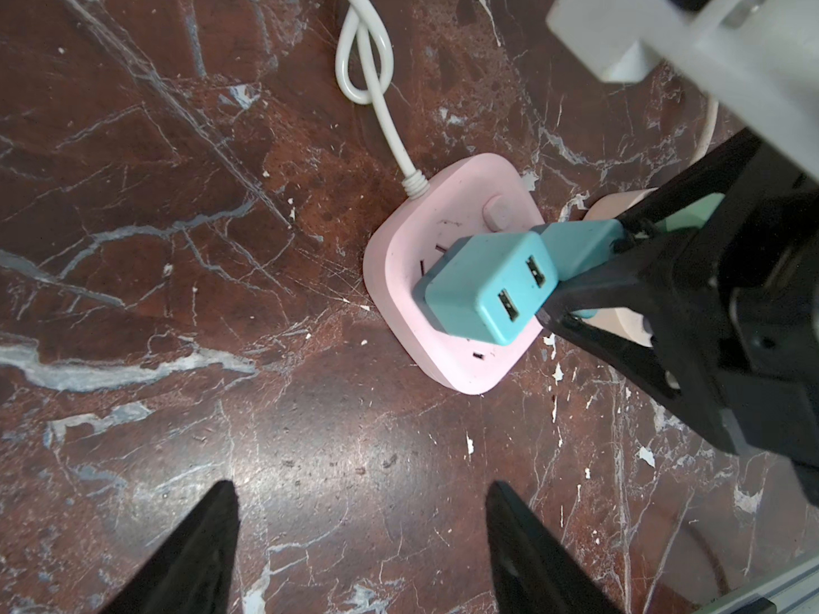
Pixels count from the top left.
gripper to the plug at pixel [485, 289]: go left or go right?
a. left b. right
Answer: b
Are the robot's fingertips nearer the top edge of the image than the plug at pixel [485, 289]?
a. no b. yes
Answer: a
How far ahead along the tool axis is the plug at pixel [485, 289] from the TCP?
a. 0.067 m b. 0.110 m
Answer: a
